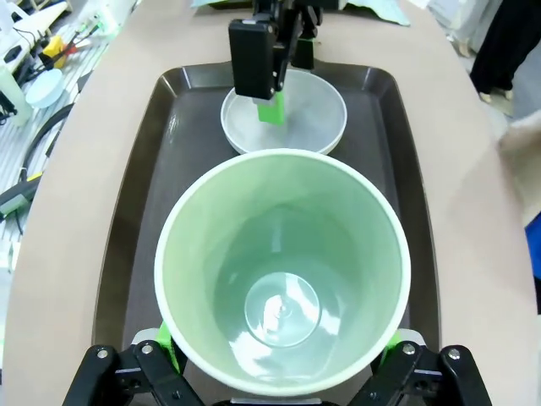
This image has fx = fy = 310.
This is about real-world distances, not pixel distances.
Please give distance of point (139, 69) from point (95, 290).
317 millimetres.
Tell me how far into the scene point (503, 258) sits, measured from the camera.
259 millimetres.
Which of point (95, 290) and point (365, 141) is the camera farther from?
Point (365, 141).
